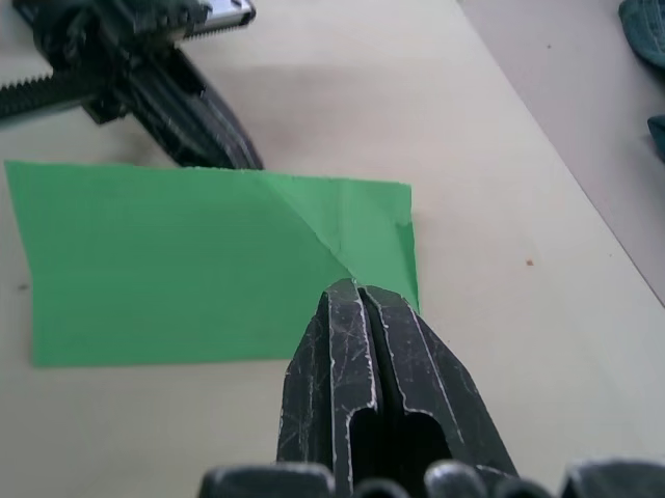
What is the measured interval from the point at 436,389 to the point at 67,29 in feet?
0.584

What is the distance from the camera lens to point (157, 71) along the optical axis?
164 millimetres

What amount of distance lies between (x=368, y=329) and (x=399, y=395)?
0.015 metres

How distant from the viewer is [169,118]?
0.536 feet

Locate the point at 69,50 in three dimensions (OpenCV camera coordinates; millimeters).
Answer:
(-100, -75, 152)

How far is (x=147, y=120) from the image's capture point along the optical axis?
165 mm

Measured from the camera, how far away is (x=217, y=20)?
17.3cm

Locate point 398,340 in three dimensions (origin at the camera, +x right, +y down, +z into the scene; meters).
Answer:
(0.011, 0.016, 0.070)

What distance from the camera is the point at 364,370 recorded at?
0.206ft

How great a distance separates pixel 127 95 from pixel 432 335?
0.508 feet

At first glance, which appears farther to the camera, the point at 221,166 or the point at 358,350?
the point at 221,166

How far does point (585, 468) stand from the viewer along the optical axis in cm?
4.6

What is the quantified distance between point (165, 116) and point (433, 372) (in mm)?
148

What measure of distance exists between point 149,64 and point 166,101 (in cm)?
1.5

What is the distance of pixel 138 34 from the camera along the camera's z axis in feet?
0.486

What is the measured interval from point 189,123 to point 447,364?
143 mm

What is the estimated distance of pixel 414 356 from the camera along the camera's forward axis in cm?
6.7

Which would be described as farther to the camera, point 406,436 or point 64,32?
point 64,32

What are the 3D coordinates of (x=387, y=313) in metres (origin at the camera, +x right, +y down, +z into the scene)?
(0.010, 0.013, 0.076)

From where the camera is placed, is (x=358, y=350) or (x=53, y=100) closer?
(x=358, y=350)

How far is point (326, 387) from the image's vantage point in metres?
0.061
